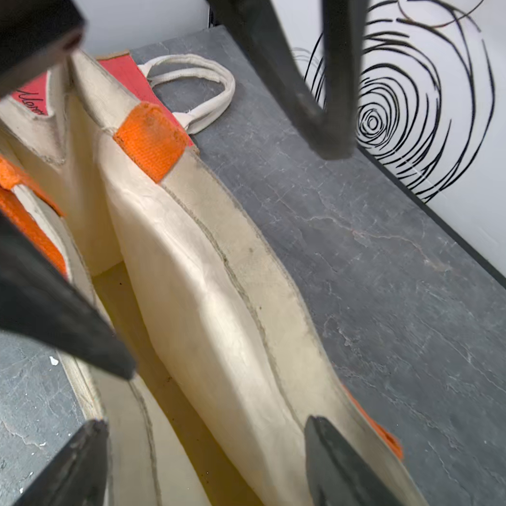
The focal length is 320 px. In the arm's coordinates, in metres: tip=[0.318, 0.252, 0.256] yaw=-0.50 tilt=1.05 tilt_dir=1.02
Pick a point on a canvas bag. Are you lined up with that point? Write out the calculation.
Canvas bag: at (156, 242)
Spot straight below the gripper: (181, 465)
Gap right in the picture ≈ -0.026 m
Gap up in the picture ≈ 0.092 m
Picture right, in the arm's axes = (cos(yaw), sin(yaw)) = (cos(-0.50), sin(-0.50)) = (0.878, -0.479)
Picture up, in the arm's axes = (-sin(yaw), cos(yaw)) = (0.479, 0.878)
Move = gap right · picture right + gap up · picture up = -0.026 · (0.878, -0.479) + 0.092 · (0.479, 0.878) = (0.021, 0.093) m
New position = tip + move = (0.318, 0.252) + (0.021, 0.093) = (0.339, 0.345) m
Distance to move = √(0.021² + 0.093²) = 0.095 m
Lined up (within 0.02 m)? 0.095 ≥ 0.02, so no
